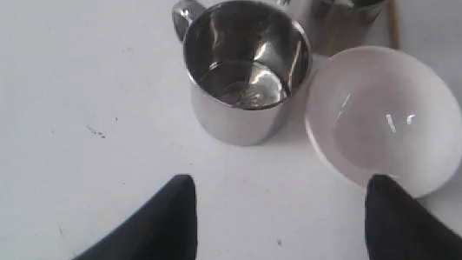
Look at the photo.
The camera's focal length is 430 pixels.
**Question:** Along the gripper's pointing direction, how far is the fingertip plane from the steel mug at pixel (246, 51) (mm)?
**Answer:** Roughly 225 mm.

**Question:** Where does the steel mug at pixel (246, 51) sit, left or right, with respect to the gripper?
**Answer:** Left.

